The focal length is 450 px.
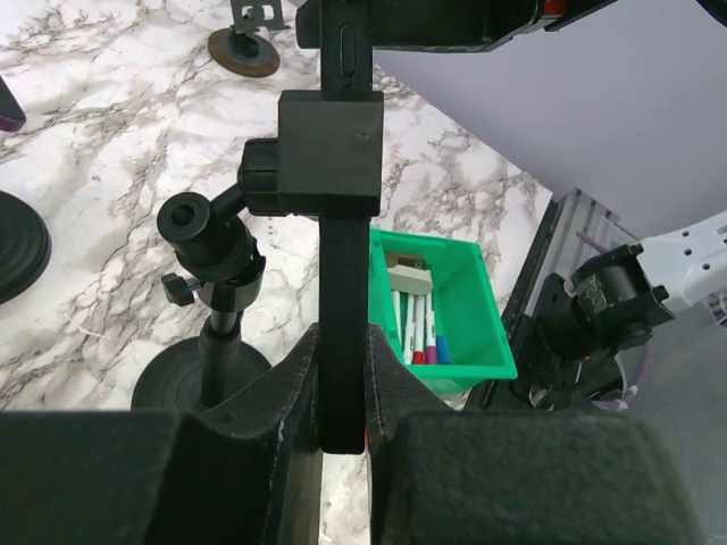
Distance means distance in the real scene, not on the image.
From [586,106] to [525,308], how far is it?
32.1cm

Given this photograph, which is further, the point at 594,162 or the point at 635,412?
the point at 594,162

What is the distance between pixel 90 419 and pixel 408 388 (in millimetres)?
64

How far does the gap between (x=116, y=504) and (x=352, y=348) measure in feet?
0.263

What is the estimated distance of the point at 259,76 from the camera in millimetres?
584

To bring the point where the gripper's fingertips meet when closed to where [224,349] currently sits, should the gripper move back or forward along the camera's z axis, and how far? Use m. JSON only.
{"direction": "forward", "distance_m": 0.116}

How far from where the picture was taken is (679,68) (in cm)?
55.4

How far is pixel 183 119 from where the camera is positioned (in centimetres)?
49.9

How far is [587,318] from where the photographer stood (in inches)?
17.69

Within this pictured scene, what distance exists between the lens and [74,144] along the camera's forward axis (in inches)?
16.95

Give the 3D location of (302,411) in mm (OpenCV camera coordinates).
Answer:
(-12, 26, 85)

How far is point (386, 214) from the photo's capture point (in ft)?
1.774

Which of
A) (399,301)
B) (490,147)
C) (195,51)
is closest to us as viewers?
(399,301)

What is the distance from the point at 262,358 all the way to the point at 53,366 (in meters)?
0.154

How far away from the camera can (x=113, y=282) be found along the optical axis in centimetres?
37.6

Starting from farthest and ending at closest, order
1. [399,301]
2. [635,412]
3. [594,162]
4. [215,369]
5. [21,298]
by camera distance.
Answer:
1. [594,162]
2. [635,412]
3. [399,301]
4. [21,298]
5. [215,369]

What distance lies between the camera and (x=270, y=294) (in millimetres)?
426

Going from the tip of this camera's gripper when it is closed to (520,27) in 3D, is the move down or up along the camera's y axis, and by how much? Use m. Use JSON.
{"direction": "up", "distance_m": 0.106}

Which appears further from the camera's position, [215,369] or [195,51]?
[195,51]

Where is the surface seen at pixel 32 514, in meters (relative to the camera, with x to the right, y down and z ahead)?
(-0.022, 0.016, 0.029)

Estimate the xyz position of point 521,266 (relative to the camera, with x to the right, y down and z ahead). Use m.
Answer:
(0.203, -0.016, 0.583)

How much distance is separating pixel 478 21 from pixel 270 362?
1.014ft

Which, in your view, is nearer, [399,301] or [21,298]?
[21,298]

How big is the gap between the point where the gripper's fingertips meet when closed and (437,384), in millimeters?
261

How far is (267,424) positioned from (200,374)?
1.008 feet

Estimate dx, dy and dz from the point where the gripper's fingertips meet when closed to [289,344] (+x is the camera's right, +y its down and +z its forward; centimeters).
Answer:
(-6.5, 4.2, 25.8)

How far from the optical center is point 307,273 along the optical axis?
45.4 centimetres
